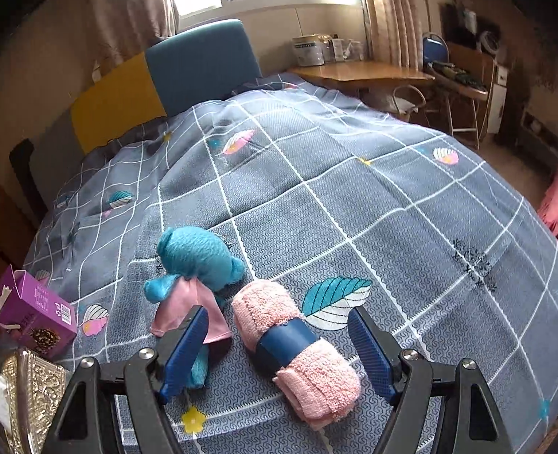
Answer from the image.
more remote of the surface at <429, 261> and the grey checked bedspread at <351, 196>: The grey checked bedspread at <351, 196>.
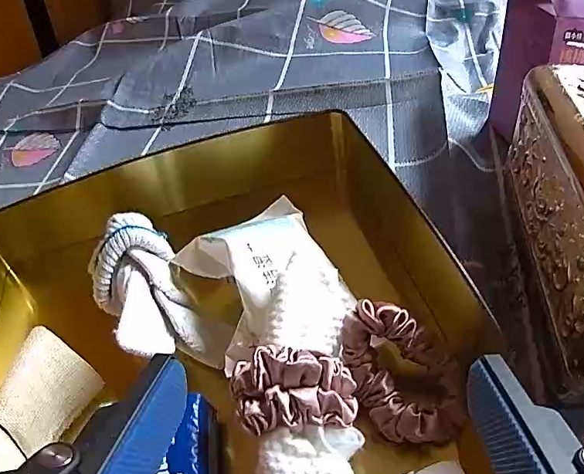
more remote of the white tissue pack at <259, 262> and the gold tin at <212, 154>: The gold tin.
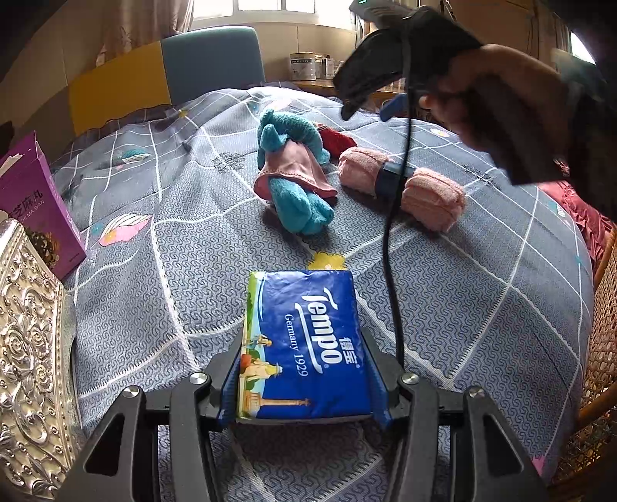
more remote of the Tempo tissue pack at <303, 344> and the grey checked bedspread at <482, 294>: The grey checked bedspread.
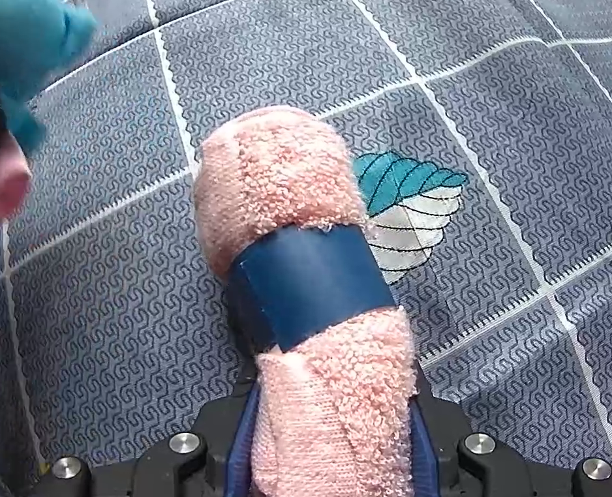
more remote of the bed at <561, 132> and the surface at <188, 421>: The bed at <561, 132>.
